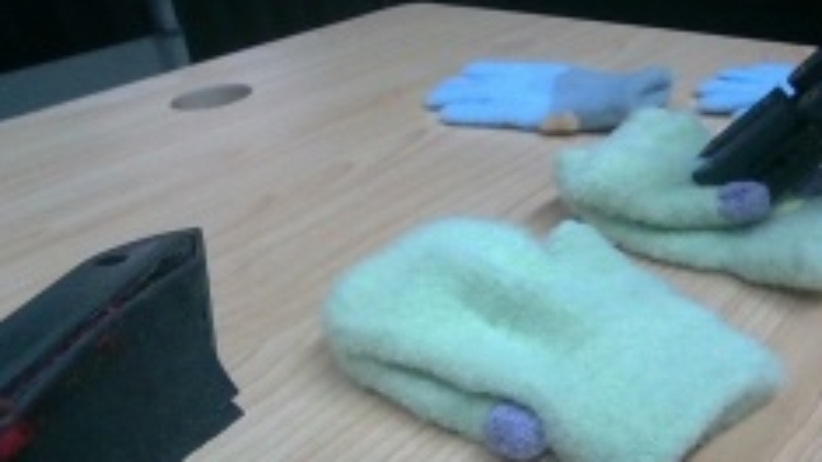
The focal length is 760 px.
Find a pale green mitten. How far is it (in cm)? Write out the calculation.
Position in the image: (501, 327)
Edges: (373, 256), (721, 429)
Span in pixels = sqrt((721 - 373)**2 + (429 - 256)**2) = 389 px
Actual span ~ 10.7 cm
Depth = focal length * actual span / span in pixels = 760 * 10.7 / 389 = 20.9 cm
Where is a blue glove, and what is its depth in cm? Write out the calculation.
Position in the image: (533, 96)
Edges: (432, 92), (666, 102)
Span in pixels = sqrt((666 - 432)**2 + (102 - 92)**2) = 234 px
Actual span ~ 12.8 cm
Depth = focal length * actual span / span in pixels = 760 * 12.8 / 234 = 41.6 cm
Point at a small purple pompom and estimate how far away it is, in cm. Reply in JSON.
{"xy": [515, 428], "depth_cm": 17.6}
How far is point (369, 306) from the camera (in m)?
0.207
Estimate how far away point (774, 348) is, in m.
0.212
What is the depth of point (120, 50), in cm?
160.0
